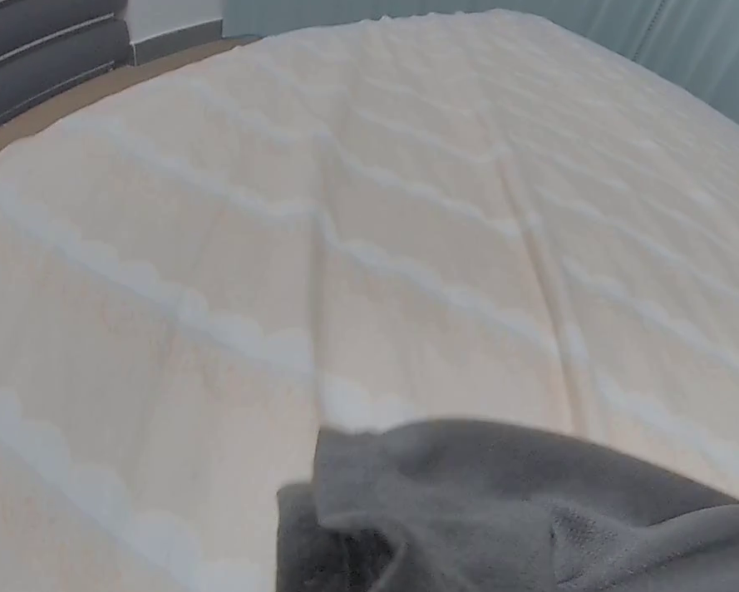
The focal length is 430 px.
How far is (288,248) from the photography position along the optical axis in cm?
21.2

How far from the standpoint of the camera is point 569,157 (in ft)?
1.145

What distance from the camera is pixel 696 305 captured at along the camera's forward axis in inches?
8.99

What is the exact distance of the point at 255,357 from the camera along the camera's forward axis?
0.165m

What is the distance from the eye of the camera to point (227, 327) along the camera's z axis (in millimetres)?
176

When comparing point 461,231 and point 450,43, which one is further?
point 450,43

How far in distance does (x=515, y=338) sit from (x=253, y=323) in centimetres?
11.2

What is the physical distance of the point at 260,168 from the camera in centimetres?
26.6

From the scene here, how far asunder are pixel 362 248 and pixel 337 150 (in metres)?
0.097

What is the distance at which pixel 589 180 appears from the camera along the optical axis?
1.057ft

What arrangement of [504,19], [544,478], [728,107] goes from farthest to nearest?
[728,107] → [504,19] → [544,478]

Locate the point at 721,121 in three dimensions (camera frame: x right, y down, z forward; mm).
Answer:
(750, -452, 767)

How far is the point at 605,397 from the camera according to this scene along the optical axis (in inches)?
6.56

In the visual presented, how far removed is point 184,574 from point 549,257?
0.724 feet

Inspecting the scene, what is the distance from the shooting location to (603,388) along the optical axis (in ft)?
0.559

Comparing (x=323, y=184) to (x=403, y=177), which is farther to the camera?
(x=403, y=177)

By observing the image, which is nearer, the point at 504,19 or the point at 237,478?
the point at 237,478

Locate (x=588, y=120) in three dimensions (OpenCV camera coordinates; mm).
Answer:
(232, -210, 443)

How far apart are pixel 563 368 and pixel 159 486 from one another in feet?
0.538

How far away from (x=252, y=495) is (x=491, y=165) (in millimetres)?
269

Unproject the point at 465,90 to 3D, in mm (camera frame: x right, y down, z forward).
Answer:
(85, -208, 418)

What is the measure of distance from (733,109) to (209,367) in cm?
162.5

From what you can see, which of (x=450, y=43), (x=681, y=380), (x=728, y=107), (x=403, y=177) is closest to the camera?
(x=681, y=380)
